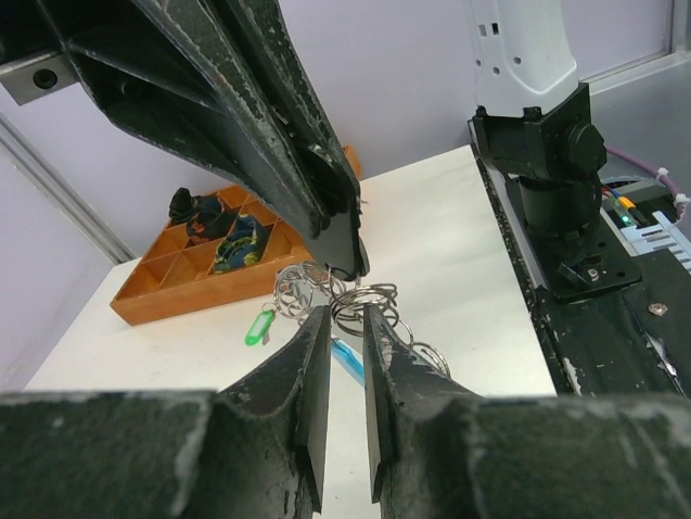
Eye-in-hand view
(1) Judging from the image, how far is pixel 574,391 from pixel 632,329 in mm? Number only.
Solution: 69
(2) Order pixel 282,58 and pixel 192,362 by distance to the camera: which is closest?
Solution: pixel 282,58
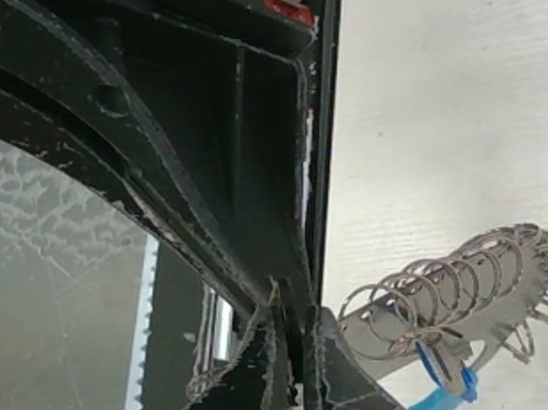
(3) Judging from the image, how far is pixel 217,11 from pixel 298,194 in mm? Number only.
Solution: 56
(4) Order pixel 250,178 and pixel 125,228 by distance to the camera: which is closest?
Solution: pixel 250,178
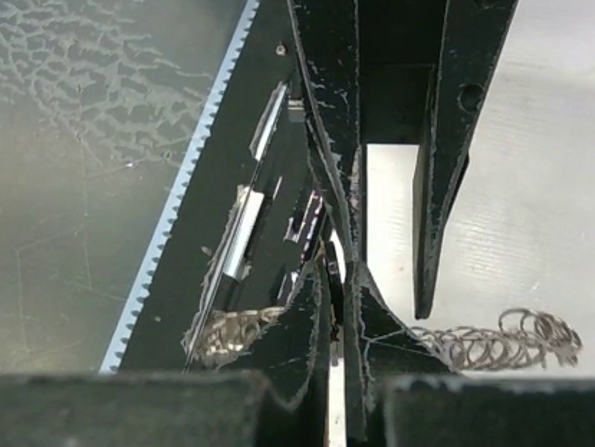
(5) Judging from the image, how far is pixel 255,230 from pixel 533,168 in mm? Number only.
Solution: 216
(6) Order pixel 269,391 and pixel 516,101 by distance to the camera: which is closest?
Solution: pixel 269,391
